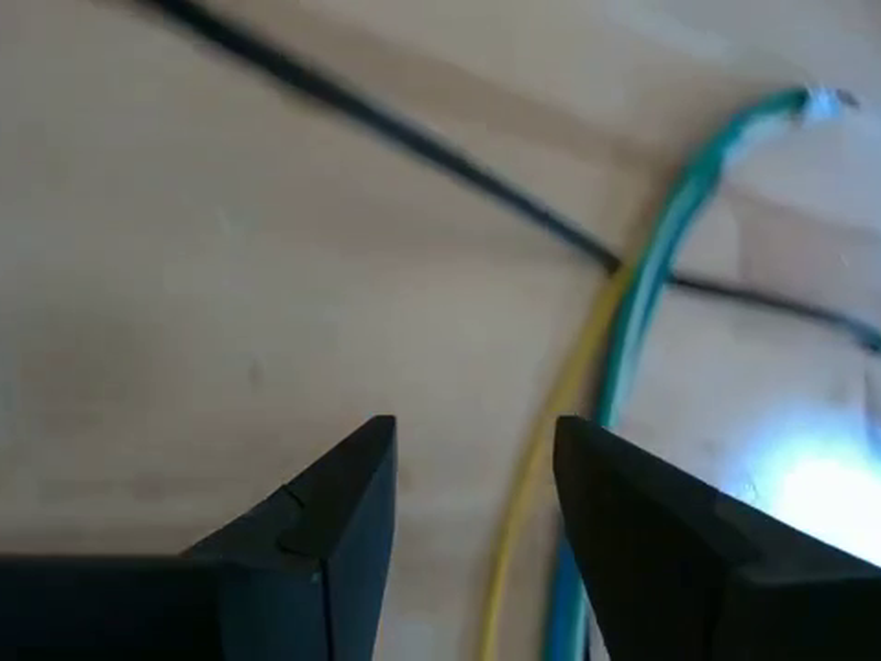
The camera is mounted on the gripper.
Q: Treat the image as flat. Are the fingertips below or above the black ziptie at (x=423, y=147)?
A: Below
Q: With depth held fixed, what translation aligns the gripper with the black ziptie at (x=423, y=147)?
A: Left: 0.2 inches, up: 1.9 inches
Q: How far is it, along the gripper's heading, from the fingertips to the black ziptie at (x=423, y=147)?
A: 1.9 inches
